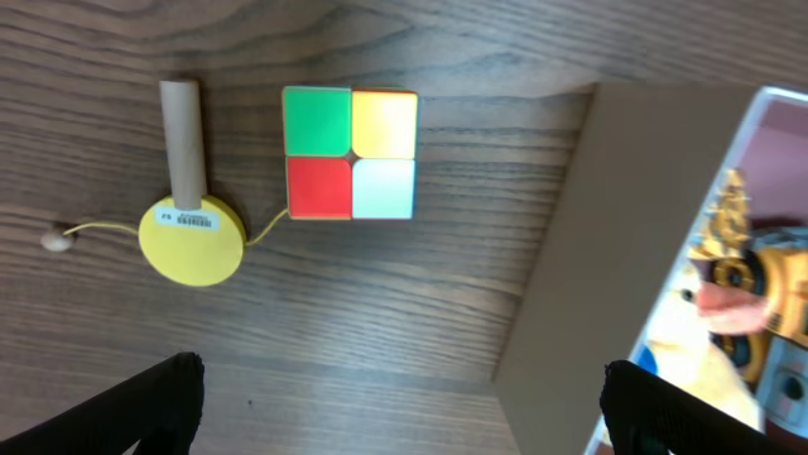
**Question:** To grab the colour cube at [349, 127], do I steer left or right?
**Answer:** left

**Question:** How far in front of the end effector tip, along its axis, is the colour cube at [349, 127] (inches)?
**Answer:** 3.2 inches

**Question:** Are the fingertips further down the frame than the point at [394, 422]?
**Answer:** no

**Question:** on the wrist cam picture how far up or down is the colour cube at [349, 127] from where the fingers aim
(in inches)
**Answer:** 1.5 inches up

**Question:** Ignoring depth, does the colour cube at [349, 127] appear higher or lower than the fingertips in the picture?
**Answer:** higher

